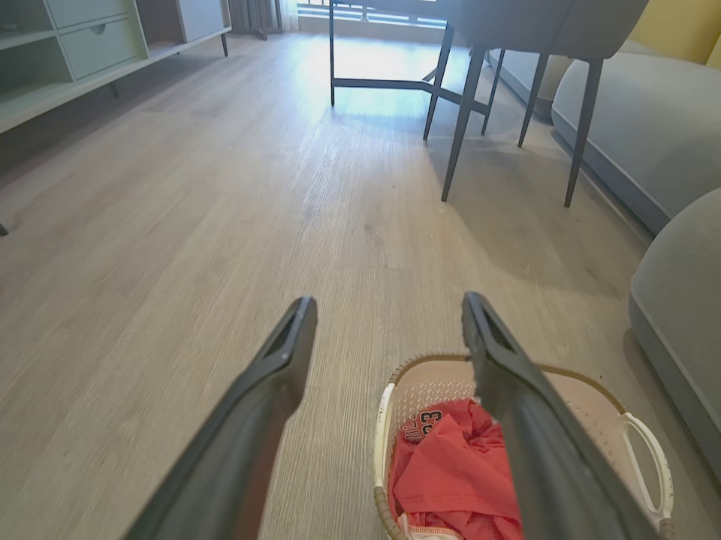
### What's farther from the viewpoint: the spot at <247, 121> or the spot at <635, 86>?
The spot at <247, 121>.

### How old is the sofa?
I can't tell the sofa's age from a photo.

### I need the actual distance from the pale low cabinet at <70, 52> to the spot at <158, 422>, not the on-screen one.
127.3 cm.

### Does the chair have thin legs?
Yes, the chair stands on thin, dark legs.

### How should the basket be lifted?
Grip it firmly by its handles and keep it level so the contents stay inside.

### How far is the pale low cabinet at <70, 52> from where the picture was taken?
119.2 cm.

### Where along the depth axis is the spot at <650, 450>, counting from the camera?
36.9 cm.

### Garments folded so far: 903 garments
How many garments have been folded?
903 garments

